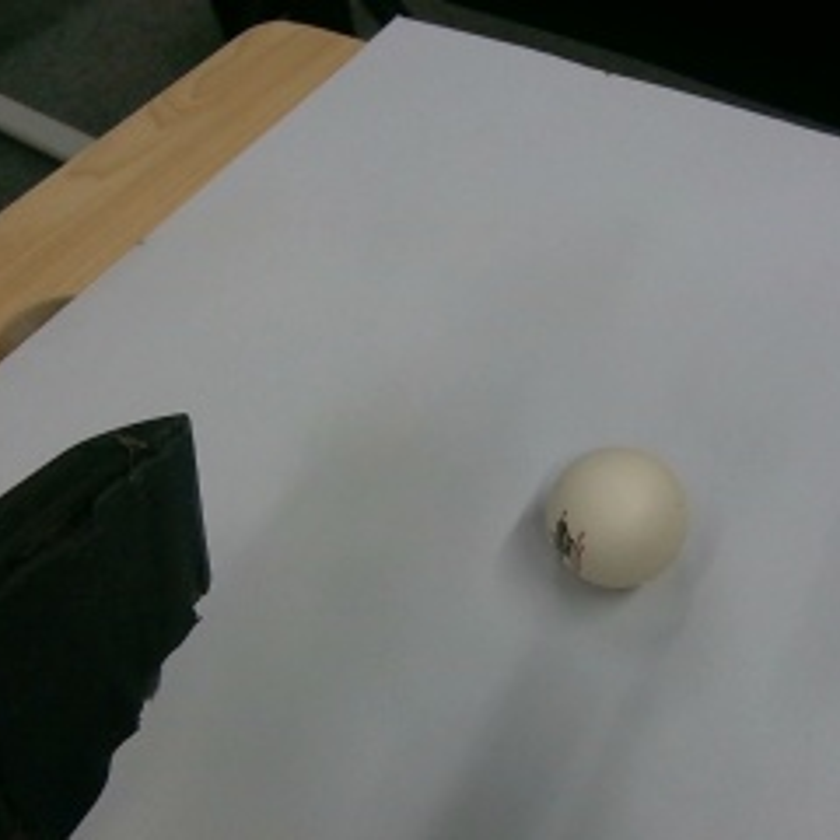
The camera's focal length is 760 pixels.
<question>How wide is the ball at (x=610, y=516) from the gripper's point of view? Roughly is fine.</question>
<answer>~40 mm</answer>
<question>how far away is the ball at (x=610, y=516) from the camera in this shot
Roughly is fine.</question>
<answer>~203 mm</answer>
